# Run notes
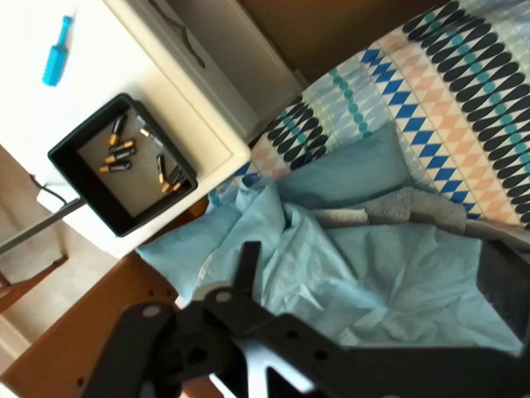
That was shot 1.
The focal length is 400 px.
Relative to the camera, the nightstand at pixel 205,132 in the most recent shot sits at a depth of 623mm.
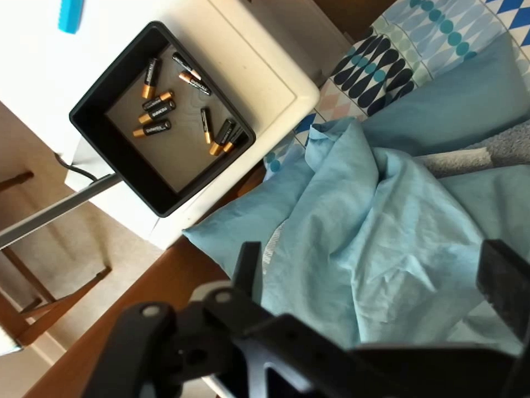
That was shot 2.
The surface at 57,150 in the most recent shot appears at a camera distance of 631mm.
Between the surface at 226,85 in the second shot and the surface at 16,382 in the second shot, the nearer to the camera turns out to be the surface at 226,85 in the second shot.
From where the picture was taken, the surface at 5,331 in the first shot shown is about 2383mm away.
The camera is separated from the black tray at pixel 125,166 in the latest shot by 547mm.
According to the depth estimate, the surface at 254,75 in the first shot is 1111mm from the camera.
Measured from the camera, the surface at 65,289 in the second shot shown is 2145mm away.
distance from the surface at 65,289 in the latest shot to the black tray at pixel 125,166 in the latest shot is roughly 1869mm
